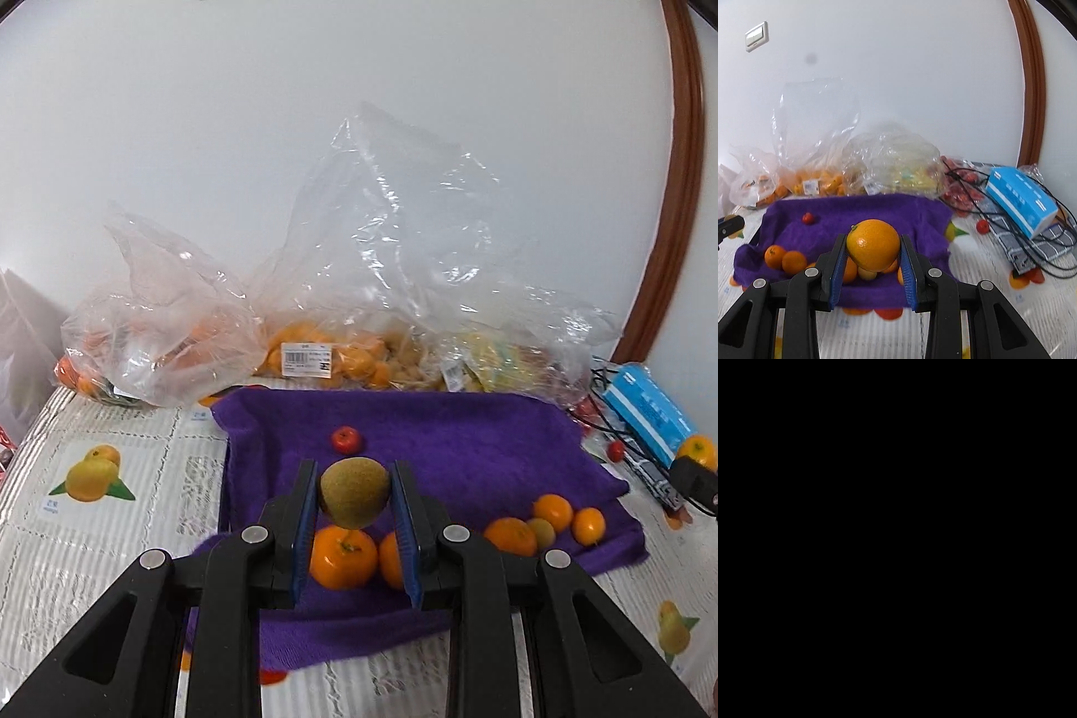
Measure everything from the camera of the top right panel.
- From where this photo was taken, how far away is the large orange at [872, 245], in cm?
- 9.9cm.
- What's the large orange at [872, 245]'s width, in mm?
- About 32mm, judging by the image.
